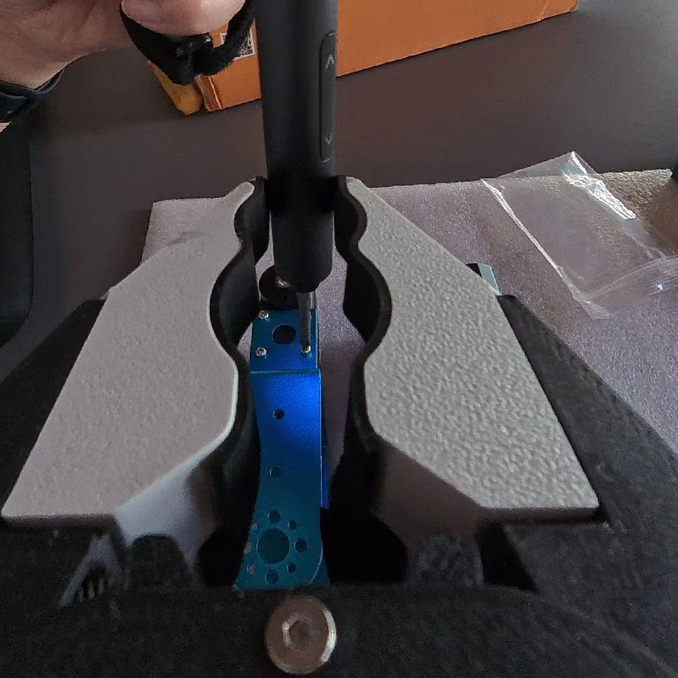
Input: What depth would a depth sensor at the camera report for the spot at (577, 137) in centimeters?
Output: 32.5
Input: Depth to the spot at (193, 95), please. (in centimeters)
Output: 33.9
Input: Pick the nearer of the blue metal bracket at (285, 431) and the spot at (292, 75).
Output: spot at (292, 75)
